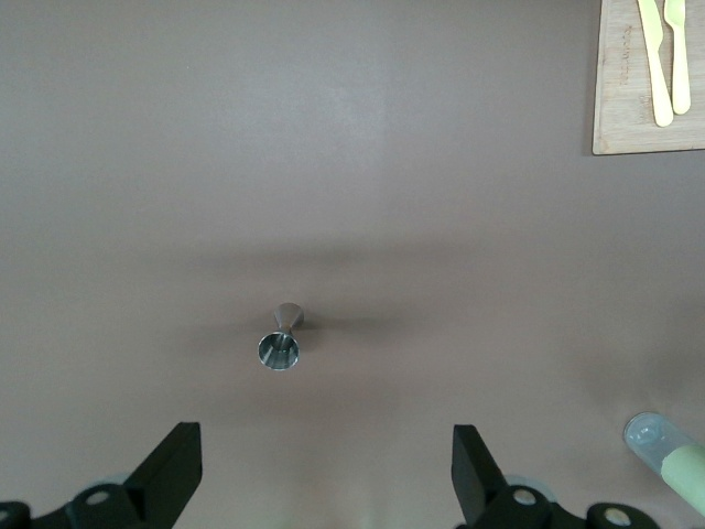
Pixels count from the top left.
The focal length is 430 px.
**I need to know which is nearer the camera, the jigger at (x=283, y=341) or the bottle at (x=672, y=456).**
The jigger.

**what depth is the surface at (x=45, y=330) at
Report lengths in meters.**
0.582 meters.

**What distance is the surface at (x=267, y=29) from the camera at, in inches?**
20.0 inches.

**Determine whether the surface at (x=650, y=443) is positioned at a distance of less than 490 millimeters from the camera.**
No.

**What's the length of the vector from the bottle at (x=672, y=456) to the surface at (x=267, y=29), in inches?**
31.0 inches.

